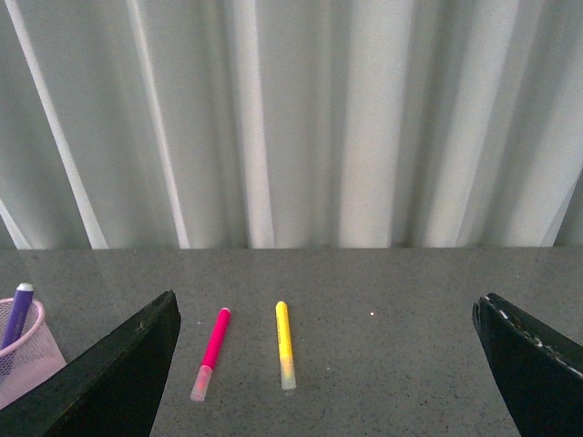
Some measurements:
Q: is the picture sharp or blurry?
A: the picture looks pretty sharp overall.
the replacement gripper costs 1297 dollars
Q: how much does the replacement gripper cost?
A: 1297 dollars
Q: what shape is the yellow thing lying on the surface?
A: it's long and thin, like a stick.
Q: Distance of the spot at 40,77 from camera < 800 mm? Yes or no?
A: Yes
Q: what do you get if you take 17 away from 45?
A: 45 minus 17 is 28.
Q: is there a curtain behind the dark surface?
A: yes, there is
